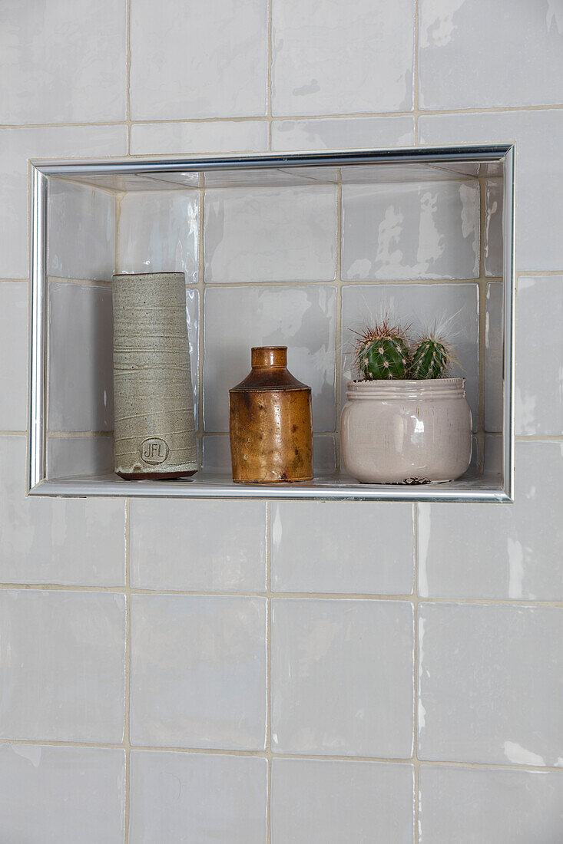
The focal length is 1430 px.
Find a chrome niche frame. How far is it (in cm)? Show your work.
Position in the image: (257, 163)
Endpoints: (31, 339), (511, 305)
Size in the image = sqrt((511 - 31)**2 + (339 - 305)**2) = 481 px
Physical size ~ 41.2 cm
Depth = focal length * physical size / size in the image = 1430 * 41.2 / 481 = 122.5 cm
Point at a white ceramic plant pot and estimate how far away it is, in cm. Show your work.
Position in the image: (406, 430)
Endpoints: (341, 436), (471, 425)
Size in the image = sqrt((471 - 341)**2 + (436 - 425)**2) = 130 px
Physical size ~ 11.2 cm
Depth = focal length * physical size / size in the image = 1430 * 11.2 / 130 = 123.2 cm
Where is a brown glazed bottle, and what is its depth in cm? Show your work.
Position in the image: (271, 422)
Endpoints: (268, 346), (273, 482)
Size in the image = sqrt((273 - 268)**2 + (482 - 346)**2) = 136 px
Physical size ~ 12.0 cm
Depth = focal length * physical size / size in the image = 1430 * 12.0 / 136 = 126.2 cm
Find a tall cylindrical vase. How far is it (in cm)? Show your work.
Position in the image: (152, 377)
Endpoints: (147, 272), (157, 477)
Size in the image = sqrt((157 - 147)**2 + (477 - 272)**2) = 205 px
Physical size ~ 18.4 cm
Depth = focal length * physical size / size in the image = 1430 * 18.4 / 205 = 128.4 cm
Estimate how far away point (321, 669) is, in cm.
121.2
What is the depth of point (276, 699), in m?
1.217
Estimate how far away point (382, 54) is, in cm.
120.1
